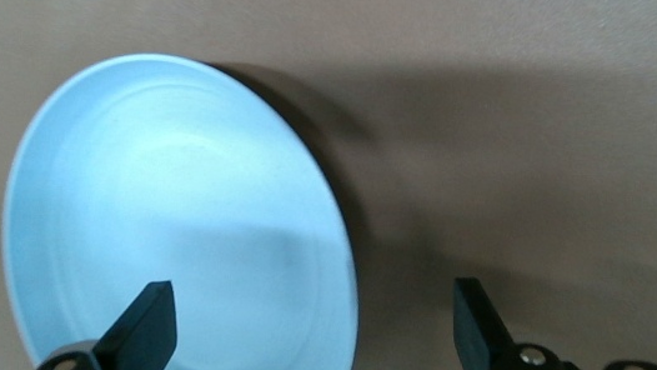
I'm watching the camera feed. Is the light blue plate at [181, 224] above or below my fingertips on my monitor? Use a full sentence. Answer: The light blue plate at [181, 224] appears above the fingertips in the image.
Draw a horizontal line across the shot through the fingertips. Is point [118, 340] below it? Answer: Yes.
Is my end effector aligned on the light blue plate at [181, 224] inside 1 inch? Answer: no
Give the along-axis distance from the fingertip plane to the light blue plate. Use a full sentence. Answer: Along where the gripper points, the separation between its tips and the light blue plate is 3 inches.
